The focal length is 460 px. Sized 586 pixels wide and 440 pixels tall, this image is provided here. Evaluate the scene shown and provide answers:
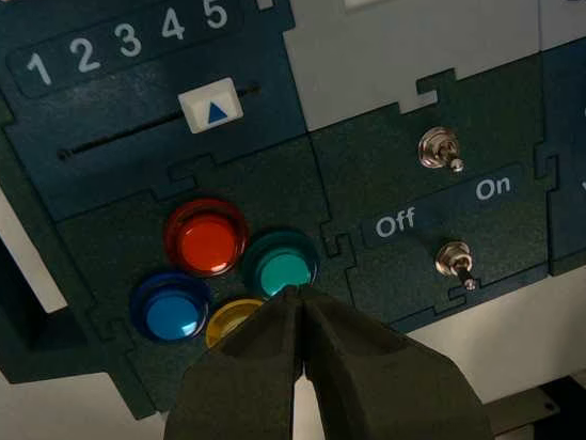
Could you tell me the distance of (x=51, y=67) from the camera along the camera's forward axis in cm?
14.5

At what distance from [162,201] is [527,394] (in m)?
0.519

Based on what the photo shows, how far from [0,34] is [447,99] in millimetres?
159

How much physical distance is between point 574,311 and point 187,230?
0.332m

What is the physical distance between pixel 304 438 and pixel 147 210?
258 mm

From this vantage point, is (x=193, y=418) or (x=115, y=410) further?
(x=115, y=410)

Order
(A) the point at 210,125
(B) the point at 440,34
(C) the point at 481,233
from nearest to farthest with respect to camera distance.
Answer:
(A) the point at 210,125
(B) the point at 440,34
(C) the point at 481,233

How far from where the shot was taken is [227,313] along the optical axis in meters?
0.192

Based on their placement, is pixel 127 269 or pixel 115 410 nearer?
pixel 127 269

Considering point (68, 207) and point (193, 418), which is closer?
point (193, 418)

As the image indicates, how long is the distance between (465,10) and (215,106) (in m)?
0.102

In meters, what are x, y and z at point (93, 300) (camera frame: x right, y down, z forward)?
(-0.079, 0.032, 0.178)

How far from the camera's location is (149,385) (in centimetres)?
19.8

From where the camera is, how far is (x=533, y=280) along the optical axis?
232 mm

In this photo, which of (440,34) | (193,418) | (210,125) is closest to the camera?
(193,418)

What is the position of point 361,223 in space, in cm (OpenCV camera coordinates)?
(2.8, 0.2, 19.6)

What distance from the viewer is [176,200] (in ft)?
0.564

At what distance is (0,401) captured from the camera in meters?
0.279

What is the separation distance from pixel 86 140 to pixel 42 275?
0.442 feet

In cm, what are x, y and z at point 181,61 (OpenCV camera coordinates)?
(-3.8, -5.4, 15.5)

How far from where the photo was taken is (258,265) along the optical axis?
0.602ft

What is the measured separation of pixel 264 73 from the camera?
16.4 centimetres

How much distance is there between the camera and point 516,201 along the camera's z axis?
0.694 feet
